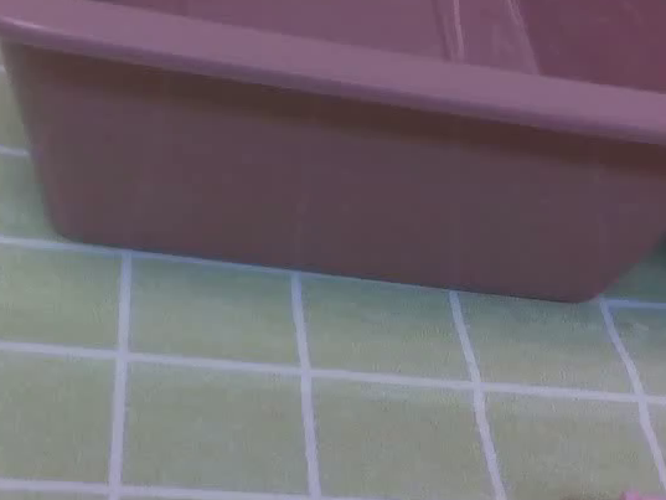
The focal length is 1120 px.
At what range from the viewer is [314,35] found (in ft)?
1.35

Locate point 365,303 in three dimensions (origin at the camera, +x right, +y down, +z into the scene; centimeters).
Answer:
(0.9, 1.5, 31.9)

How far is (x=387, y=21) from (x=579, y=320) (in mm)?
154

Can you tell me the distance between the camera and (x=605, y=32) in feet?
1.28

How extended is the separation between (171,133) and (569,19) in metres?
0.20

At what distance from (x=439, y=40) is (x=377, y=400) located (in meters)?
0.18

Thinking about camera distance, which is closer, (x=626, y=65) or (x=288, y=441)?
(x=288, y=441)

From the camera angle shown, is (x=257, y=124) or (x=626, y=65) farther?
(x=626, y=65)

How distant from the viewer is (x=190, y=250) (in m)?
0.31

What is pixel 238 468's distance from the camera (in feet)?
0.88

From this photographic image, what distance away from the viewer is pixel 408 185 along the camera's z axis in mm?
284

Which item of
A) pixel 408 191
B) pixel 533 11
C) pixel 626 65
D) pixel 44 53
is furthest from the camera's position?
pixel 533 11

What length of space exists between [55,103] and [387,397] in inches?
4.48

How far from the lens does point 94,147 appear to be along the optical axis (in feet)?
0.88

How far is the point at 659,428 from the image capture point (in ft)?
1.02

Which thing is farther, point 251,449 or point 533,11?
point 533,11

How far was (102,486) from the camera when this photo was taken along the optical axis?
25.5 cm

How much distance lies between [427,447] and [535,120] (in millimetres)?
89

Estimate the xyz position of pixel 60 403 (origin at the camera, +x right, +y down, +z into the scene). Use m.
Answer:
(-0.066, 0.037, 0.268)

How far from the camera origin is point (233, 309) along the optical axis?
0.30 metres

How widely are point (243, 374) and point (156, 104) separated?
0.250 ft

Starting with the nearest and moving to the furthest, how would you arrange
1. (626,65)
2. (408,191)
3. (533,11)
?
1. (408,191)
2. (626,65)
3. (533,11)

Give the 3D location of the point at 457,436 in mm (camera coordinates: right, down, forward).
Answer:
(32, 49, 291)
